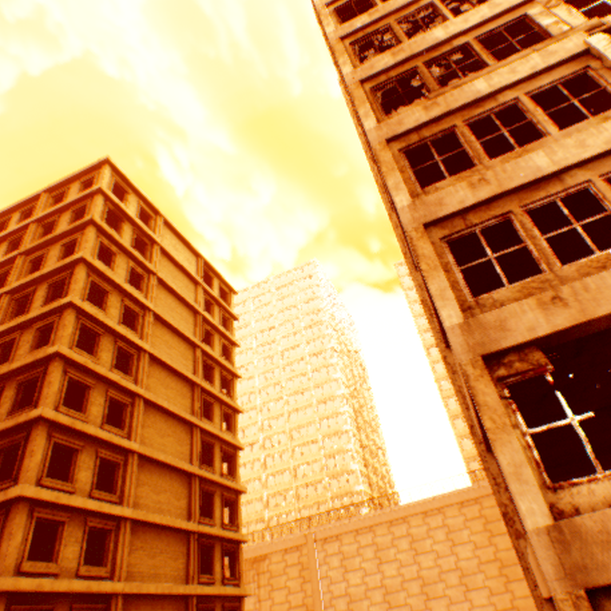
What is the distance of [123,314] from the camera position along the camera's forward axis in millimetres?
27229

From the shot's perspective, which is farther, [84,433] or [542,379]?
[84,433]

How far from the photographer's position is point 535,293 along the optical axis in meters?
6.54

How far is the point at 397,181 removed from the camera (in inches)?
357

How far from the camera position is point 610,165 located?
7.23m

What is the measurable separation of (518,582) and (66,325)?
44.2m

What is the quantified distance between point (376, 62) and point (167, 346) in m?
21.4

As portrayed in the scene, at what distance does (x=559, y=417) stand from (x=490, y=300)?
499 centimetres

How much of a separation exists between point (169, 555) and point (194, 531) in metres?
2.05

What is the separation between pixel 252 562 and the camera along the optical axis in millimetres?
50523

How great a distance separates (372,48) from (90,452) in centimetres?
1951

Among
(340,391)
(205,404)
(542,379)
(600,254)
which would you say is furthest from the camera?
(340,391)

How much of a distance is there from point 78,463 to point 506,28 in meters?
21.6

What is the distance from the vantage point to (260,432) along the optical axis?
70196mm

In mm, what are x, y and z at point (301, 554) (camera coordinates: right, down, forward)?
(-369, 28667, 48614)

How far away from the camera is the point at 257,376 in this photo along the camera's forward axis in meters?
77.0

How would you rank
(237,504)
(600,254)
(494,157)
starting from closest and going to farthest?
(600,254) < (494,157) < (237,504)

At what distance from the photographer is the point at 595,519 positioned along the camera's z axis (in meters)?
4.64

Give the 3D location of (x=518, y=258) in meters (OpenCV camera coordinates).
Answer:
(4.95, -1.07, 9.67)

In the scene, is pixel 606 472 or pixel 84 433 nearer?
pixel 606 472

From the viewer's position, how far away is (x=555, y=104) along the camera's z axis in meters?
10.1

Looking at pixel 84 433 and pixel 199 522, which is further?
pixel 199 522

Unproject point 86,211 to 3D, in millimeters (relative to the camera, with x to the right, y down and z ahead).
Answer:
(-13787, -5866, 28225)
